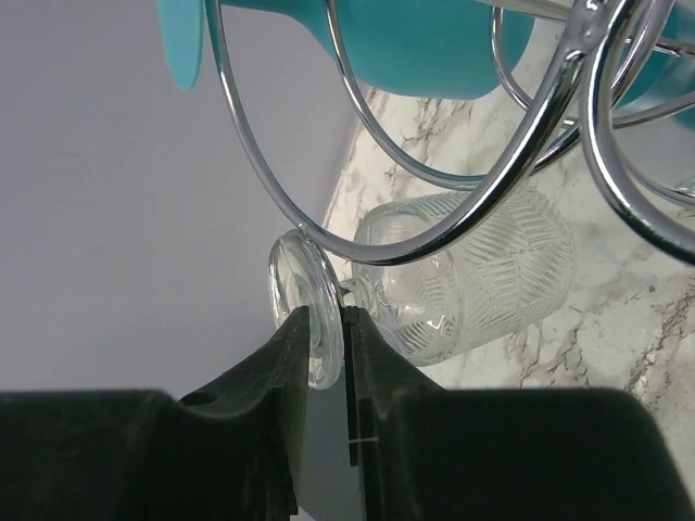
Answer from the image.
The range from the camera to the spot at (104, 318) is 0.626 m.
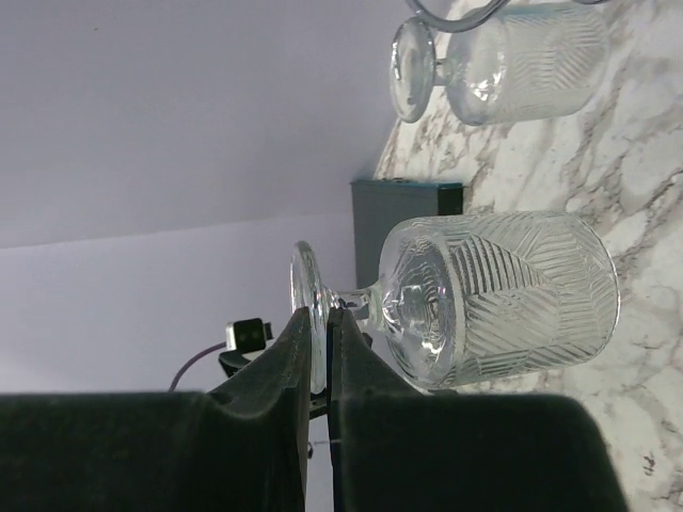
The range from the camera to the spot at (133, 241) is 1.028 m.
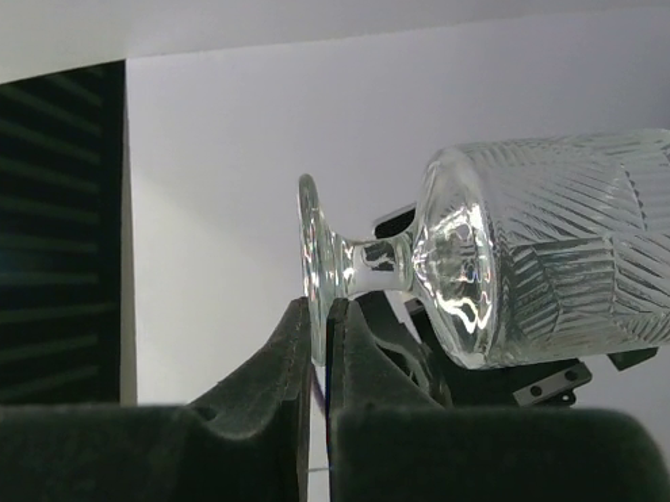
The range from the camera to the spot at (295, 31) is 0.843 m.
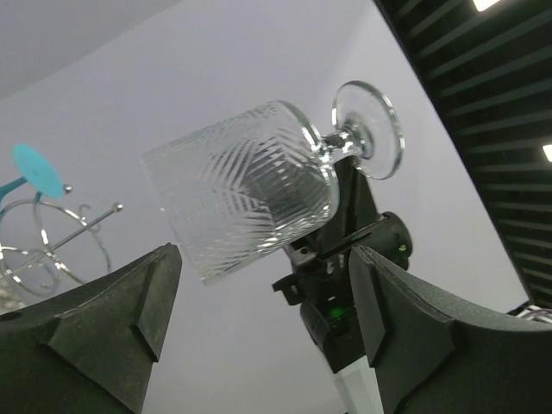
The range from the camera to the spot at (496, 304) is 0.812 m.
